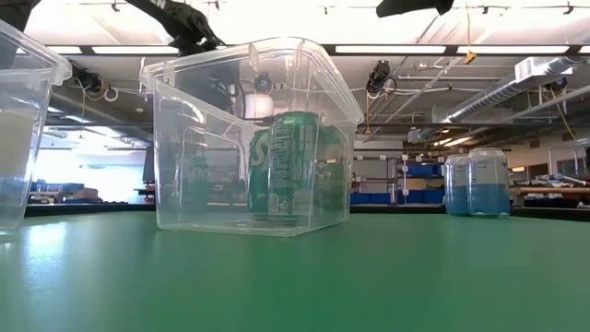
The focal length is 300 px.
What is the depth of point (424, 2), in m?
0.36
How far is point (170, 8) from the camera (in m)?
0.59
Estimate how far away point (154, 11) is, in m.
0.58
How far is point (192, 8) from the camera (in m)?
0.61
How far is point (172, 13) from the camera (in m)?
0.59
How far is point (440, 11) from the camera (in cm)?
41.7
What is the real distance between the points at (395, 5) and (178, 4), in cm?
44.1
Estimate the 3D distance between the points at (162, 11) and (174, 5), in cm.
3.0
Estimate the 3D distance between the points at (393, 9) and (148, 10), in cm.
46.7
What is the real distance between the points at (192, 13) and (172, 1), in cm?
4.0
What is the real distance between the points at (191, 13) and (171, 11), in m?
0.04
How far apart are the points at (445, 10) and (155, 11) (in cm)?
51.2
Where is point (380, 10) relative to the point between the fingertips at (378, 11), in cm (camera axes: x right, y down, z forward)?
0.1, 0.2, -0.5
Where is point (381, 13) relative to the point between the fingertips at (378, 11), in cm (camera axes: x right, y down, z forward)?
0.2, 0.5, -0.5
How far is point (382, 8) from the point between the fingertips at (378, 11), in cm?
0.7
